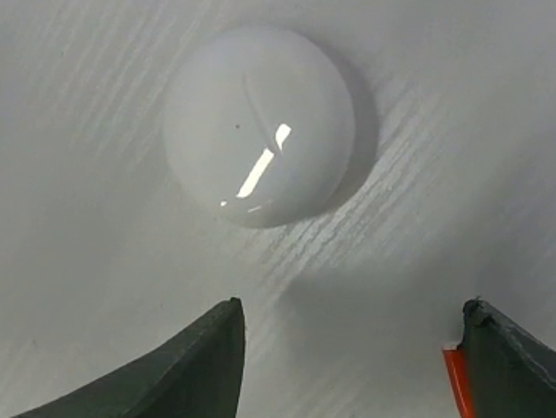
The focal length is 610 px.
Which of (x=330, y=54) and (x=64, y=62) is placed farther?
(x=64, y=62)

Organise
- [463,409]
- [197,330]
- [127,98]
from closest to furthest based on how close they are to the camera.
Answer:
[197,330] → [463,409] → [127,98]

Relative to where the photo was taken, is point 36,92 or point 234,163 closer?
point 234,163

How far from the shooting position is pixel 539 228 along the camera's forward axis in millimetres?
137

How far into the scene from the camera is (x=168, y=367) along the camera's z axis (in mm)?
101

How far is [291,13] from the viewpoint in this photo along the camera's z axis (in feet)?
0.521

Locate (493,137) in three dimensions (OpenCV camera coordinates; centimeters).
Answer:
(5.2, -1.7, 14.1)

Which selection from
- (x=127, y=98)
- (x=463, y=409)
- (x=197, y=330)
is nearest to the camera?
(x=197, y=330)

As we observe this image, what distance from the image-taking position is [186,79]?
0.494ft

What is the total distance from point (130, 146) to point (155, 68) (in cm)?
2.3

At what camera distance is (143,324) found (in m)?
0.184

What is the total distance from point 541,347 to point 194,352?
62 mm

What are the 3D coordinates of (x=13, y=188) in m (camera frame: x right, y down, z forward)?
(-0.081, -0.006, 0.198)

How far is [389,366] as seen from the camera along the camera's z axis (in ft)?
0.507

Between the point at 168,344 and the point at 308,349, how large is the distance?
0.191 ft

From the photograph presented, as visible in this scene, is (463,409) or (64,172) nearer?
(463,409)

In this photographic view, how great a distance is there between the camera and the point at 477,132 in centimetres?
14.2

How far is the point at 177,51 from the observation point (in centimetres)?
17.3

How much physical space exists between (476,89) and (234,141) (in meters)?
0.059

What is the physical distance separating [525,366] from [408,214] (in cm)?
6.2

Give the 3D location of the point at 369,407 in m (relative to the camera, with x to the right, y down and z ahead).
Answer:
(0.024, 0.053, 0.158)

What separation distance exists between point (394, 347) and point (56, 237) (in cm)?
10.8

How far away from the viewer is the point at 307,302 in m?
0.162
